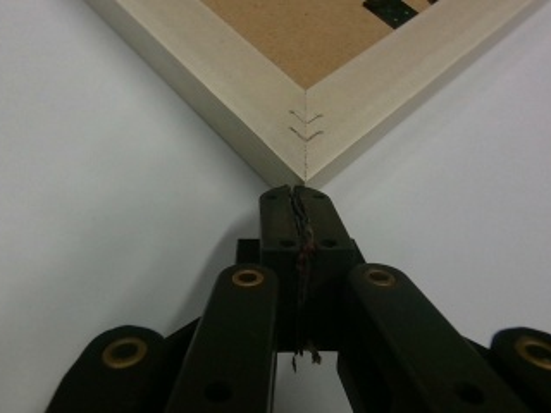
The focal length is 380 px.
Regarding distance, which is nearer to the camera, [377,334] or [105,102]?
[377,334]

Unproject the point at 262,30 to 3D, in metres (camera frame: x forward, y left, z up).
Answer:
(0.158, 0.006, 0.075)

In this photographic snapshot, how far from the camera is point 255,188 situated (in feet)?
0.425

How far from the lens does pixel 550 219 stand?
5.37 inches

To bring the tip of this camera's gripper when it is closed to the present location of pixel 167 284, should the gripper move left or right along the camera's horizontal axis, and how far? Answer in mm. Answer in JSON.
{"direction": "left", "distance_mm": 36}

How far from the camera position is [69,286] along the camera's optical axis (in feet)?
0.346

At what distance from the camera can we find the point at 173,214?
0.121 m

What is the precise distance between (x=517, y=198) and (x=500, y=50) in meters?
0.075

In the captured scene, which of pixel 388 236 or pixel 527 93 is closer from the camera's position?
pixel 388 236

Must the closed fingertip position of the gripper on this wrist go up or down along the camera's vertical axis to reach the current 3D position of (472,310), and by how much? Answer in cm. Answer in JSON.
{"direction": "down", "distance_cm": 2.5}

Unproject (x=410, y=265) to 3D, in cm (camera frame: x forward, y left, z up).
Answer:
(12.3, -4.4, -1.9)

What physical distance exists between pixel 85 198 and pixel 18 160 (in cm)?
3.0

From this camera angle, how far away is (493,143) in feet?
0.484

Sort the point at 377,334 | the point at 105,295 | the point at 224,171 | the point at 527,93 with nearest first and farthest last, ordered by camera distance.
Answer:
the point at 377,334 → the point at 105,295 → the point at 224,171 → the point at 527,93

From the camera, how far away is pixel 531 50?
0.564 feet

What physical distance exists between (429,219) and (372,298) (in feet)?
0.240

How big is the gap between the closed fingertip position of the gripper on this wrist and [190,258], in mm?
32

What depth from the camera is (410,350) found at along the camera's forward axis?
0.056 m

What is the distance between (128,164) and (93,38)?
0.211ft

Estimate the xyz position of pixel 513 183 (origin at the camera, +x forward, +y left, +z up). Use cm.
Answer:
(14.1, -8.7, 0.9)

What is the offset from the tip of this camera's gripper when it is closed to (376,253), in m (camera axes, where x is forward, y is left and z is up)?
(0.010, -0.029, -0.008)

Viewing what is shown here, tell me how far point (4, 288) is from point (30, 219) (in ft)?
0.073

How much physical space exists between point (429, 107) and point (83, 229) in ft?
0.447

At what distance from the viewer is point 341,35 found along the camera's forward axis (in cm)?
16.1

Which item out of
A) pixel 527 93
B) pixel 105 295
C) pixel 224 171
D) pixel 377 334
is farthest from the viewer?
pixel 527 93

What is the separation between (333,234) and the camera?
83mm

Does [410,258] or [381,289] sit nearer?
[381,289]
